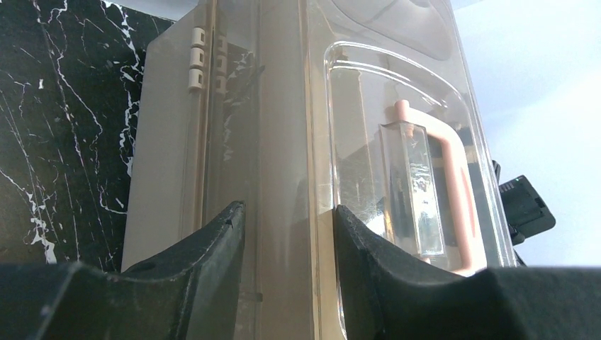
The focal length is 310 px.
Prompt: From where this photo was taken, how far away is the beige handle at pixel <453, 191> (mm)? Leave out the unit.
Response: 213

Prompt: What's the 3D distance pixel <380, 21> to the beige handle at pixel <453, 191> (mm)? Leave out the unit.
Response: 131

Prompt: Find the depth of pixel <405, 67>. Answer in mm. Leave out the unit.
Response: 222

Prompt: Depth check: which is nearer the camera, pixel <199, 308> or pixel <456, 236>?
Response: pixel <199, 308>

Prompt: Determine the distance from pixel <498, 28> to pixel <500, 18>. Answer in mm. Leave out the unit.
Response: 21

